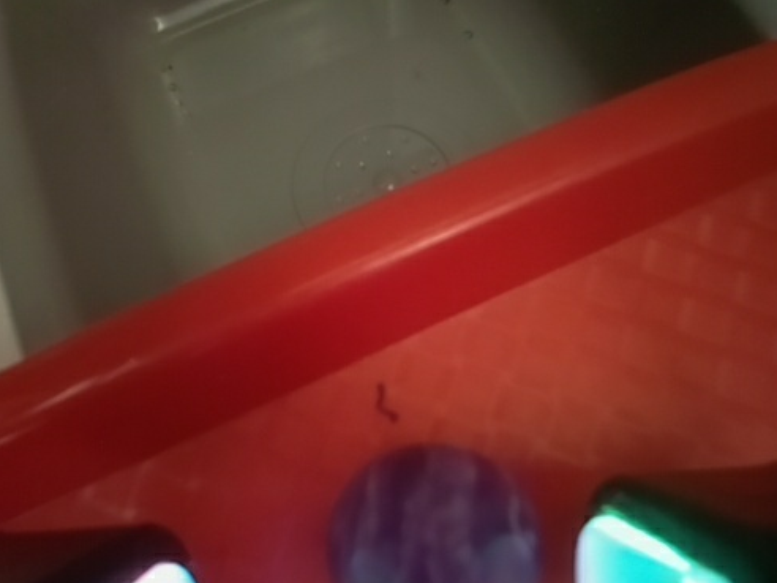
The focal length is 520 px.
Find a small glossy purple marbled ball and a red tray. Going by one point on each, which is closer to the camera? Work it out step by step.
Small glossy purple marbled ball: pixel (431, 536), depth ~ 5.7 cm
Red tray: pixel (670, 280), depth ~ 8.4 cm
Depths: 5.7 < 8.4
Closer: small glossy purple marbled ball
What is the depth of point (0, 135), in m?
0.10
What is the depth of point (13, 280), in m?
0.09
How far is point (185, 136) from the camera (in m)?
0.15
